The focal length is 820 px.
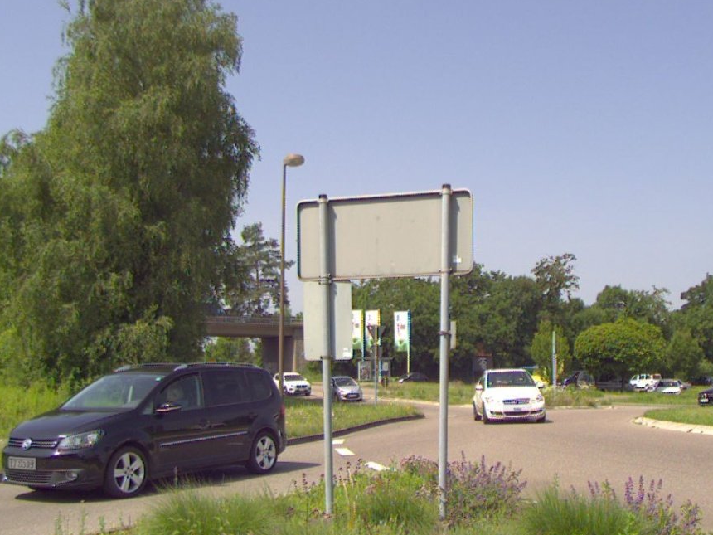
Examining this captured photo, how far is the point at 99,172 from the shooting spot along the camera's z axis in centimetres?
3232

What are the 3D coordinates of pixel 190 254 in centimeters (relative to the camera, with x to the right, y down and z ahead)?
(-646, -46, 3214)

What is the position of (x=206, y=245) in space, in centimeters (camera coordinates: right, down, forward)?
(-689, -92, 3776)

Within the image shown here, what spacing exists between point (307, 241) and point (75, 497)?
4.35 m

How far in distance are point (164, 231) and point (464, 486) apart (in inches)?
1037

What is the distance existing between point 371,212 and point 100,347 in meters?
26.4

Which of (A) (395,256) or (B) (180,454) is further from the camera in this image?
(B) (180,454)

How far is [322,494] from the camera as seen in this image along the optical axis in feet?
24.8

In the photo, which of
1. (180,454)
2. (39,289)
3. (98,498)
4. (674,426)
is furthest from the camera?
(39,289)

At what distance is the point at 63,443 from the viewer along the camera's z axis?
1022 cm

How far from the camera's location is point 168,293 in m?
32.4

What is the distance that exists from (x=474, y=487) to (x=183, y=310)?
90.7ft

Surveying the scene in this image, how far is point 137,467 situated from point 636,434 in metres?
9.71

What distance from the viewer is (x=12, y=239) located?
3246 centimetres

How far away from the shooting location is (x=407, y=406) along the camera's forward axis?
29.1 m

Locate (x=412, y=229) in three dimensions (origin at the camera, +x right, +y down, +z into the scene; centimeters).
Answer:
(52, -34, 778)

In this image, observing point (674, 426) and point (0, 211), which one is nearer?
point (674, 426)

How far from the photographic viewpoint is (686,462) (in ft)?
36.5

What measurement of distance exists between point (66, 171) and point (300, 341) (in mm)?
26181

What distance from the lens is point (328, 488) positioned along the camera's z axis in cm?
883

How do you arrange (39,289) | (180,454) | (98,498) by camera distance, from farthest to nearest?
(39,289), (180,454), (98,498)

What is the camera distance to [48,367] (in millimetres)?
30979

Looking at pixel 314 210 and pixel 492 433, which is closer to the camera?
pixel 314 210
